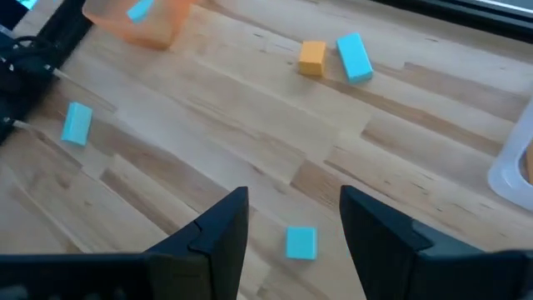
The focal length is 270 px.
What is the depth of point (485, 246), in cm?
26.3
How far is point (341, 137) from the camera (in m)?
0.327
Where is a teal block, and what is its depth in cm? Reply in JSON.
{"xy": [354, 57], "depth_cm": 33.6}
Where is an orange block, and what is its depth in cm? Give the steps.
Position in the image: (312, 58)
Opposite edges: (312, 41), (312, 77)
Size in pixels = 77 − 41 = 36 px
Actual size ≈ 4.4 cm
Distance = focal length × actual size ÷ size in pixels = 270 × 4.4 ÷ 36 = 33.0 cm
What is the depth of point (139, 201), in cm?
36.7
